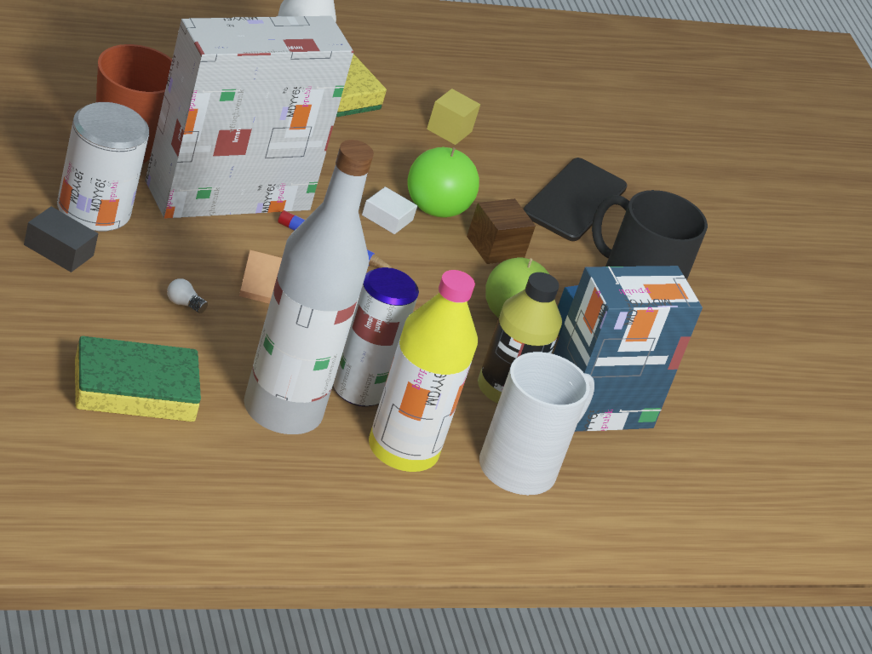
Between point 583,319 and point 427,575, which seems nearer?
point 427,575

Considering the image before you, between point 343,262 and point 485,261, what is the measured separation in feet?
1.370

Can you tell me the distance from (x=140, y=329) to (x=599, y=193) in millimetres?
598

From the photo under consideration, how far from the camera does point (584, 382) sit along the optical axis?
2368 mm

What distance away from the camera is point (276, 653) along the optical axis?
343.1 centimetres

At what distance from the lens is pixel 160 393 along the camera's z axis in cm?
233.2

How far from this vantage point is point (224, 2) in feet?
9.573

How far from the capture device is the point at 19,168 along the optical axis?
8.483 feet

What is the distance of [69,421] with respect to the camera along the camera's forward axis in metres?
2.316

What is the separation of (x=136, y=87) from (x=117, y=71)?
1.16 inches

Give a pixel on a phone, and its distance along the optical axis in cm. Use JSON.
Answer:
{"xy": [573, 198], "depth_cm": 277.5}

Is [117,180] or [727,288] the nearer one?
[117,180]

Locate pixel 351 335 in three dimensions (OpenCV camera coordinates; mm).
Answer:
(-79, 8, 2394)

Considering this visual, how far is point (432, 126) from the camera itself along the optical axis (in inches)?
110.90

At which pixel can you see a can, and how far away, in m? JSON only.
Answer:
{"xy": [375, 335], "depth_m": 2.375}

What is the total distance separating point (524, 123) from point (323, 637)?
0.915 m

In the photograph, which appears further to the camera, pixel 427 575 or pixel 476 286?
pixel 476 286

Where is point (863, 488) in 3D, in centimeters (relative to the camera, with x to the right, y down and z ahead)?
(42.1, 15.9, 252.9)

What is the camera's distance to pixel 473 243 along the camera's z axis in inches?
105.31
